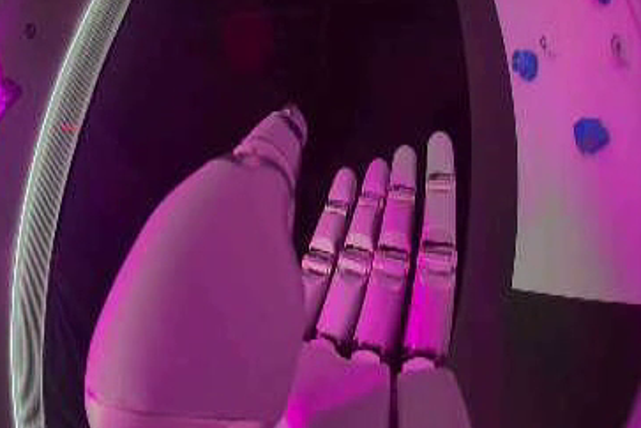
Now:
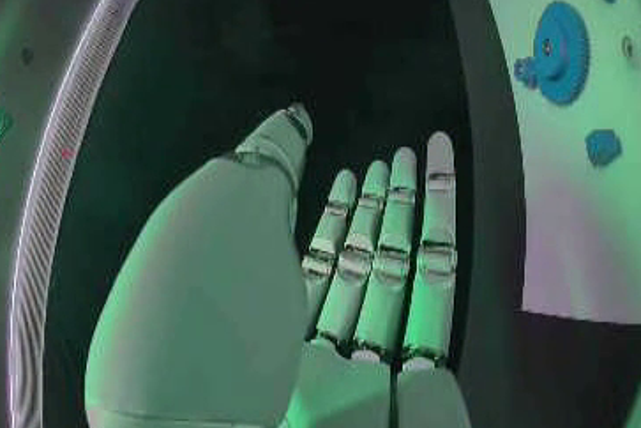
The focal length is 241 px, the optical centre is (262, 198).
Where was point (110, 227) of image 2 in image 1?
[111, 203]
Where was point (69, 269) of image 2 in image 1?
[70, 245]
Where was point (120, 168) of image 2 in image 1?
[123, 145]
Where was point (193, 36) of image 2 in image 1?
[198, 15]
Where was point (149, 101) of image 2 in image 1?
[152, 79]
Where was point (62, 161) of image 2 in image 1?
[64, 138]
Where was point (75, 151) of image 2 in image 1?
[76, 127]
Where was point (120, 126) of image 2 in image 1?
[123, 103]
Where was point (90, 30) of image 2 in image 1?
[94, 7]
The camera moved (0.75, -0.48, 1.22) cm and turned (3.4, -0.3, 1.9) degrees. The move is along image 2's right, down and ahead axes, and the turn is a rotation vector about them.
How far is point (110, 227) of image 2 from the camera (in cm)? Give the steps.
Match in image 1: (111, 203)
Lens distortion: too large to triangulate
Depth by eye ~ 86.6 cm
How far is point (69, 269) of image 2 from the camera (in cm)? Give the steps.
Match in image 1: (70, 245)
Lens distortion: too large to triangulate
Depth by eye ~ 90.3 cm
